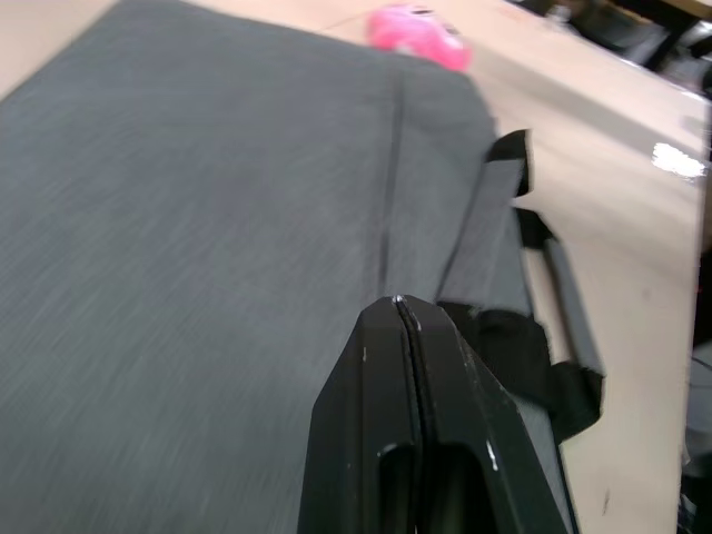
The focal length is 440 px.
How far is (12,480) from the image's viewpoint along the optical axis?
0.384 ft

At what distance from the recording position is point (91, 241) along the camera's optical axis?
6.42 inches

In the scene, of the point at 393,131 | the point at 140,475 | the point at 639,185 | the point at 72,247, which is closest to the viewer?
the point at 140,475

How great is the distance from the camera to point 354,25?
46.5 cm

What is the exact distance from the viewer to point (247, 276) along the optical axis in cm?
17.0

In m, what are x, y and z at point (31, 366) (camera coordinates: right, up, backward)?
(-0.101, -0.031, -0.134)

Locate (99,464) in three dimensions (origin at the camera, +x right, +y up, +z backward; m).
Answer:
(-0.073, -0.056, -0.122)

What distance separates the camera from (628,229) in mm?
335

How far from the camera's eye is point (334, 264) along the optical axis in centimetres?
18.4

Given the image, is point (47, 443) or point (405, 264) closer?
point (47, 443)

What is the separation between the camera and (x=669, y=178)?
0.41m

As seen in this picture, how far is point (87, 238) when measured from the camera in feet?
0.54

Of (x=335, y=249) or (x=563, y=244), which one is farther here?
(x=563, y=244)

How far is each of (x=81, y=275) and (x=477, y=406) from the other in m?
0.15

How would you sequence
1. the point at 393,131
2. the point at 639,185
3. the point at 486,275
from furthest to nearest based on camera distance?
1. the point at 639,185
2. the point at 393,131
3. the point at 486,275

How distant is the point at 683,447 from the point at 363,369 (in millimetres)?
239

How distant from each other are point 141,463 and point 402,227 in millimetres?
141

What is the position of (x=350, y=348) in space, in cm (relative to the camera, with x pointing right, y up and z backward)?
(-0.1, -1.4, -7.5)

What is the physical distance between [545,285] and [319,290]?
0.17 m

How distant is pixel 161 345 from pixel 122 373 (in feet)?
0.05

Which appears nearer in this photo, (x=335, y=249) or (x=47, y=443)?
(x=47, y=443)

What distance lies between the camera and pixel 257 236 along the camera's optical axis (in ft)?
0.60

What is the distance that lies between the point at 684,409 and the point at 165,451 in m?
0.26
